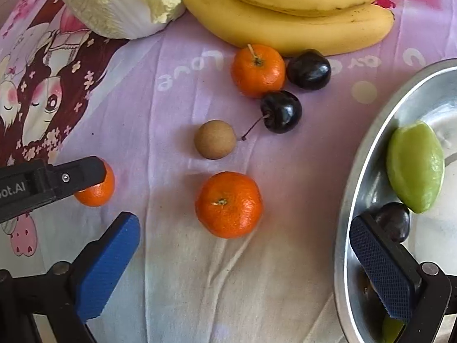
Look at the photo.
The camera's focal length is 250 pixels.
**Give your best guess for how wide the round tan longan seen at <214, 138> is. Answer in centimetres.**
Roughly 2.6 cm.

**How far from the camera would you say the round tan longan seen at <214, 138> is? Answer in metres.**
Roughly 0.156 m.

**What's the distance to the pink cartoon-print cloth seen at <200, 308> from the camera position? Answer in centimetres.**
Roughly 14.5 cm.

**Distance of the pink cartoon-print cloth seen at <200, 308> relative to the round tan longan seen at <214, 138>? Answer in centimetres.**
Roughly 11.7 cm.

